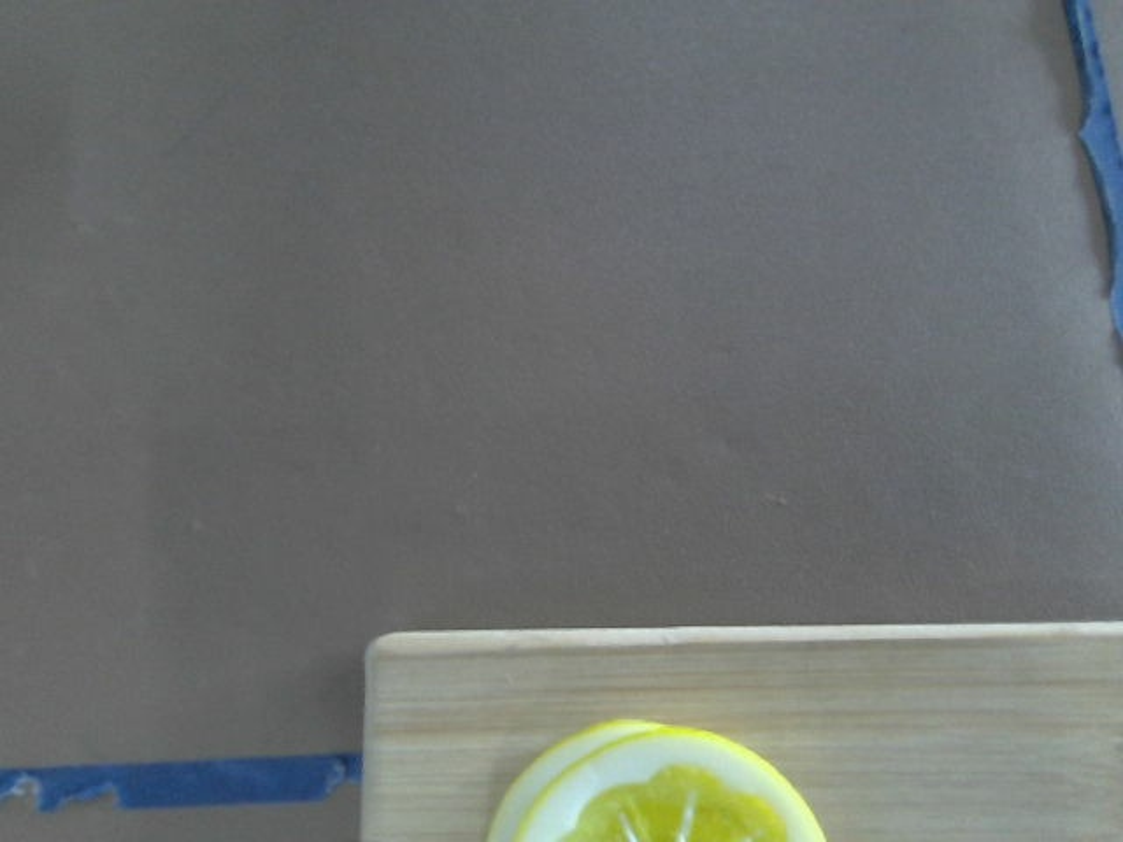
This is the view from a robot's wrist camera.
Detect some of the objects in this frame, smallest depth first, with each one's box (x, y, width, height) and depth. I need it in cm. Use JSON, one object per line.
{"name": "yellow lemon slice", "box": [514, 728, 311, 114], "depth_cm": 14.4}
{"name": "yellow lemon slice", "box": [488, 719, 174, 123], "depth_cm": 15.2}
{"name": "wooden cutting board", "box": [361, 623, 762, 219], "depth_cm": 15.8}
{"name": "blue tape", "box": [0, 754, 361, 58], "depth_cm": 18.5}

